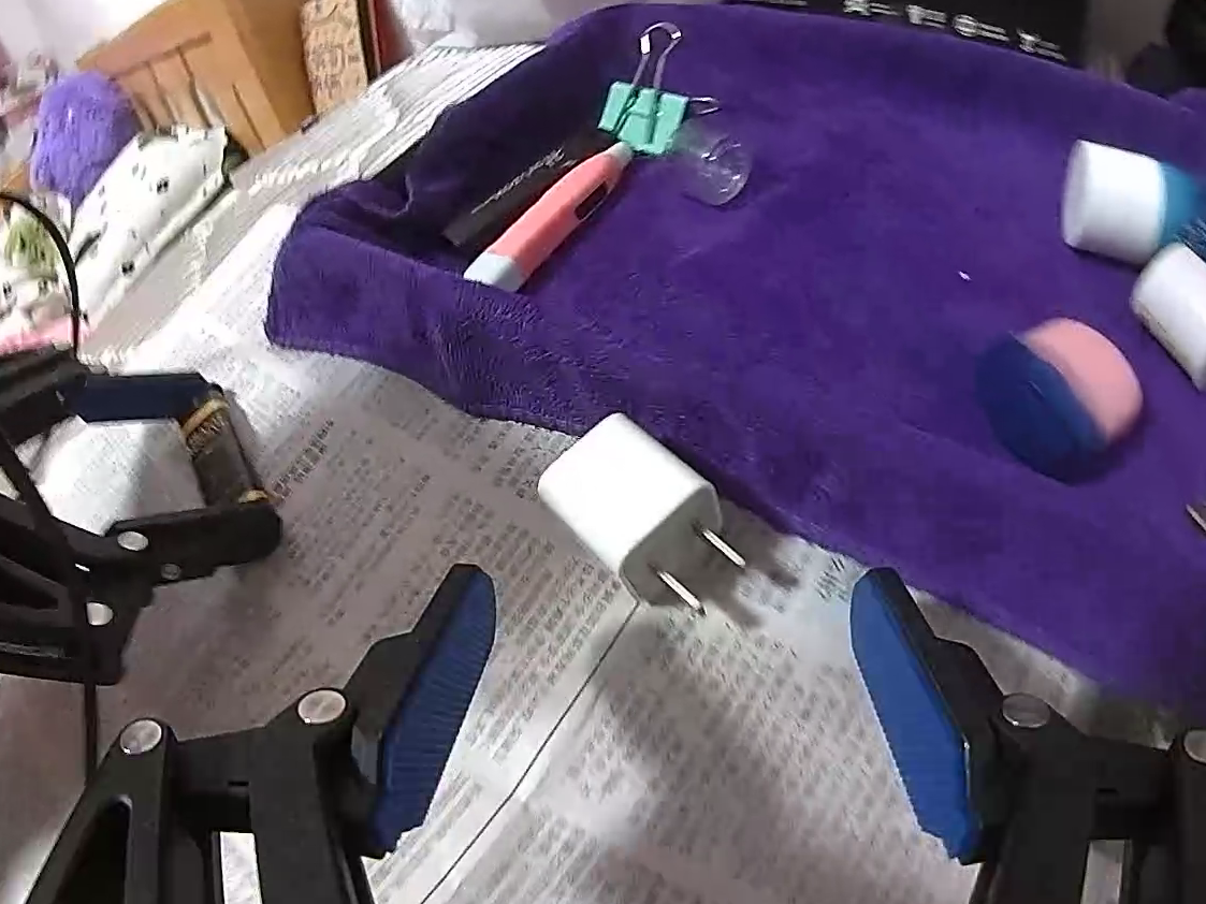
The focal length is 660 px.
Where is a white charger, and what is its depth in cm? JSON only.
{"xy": [644, 513], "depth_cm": 12.9}
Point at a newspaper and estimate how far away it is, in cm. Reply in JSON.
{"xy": [668, 862], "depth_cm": 10.7}
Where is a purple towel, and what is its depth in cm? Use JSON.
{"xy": [799, 334], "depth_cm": 18.0}
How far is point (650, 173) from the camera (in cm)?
24.1
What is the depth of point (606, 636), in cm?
14.0
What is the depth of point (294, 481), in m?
0.18
